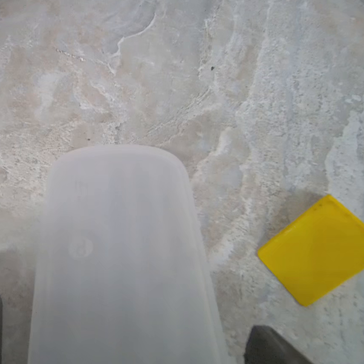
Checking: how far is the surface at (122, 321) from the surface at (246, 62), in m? 0.207
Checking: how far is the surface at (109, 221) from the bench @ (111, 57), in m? 0.138
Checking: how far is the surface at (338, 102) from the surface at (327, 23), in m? 0.103
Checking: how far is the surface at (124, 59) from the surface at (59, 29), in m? 0.069
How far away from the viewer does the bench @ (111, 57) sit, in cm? 22.6
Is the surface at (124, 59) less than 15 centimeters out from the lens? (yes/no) no
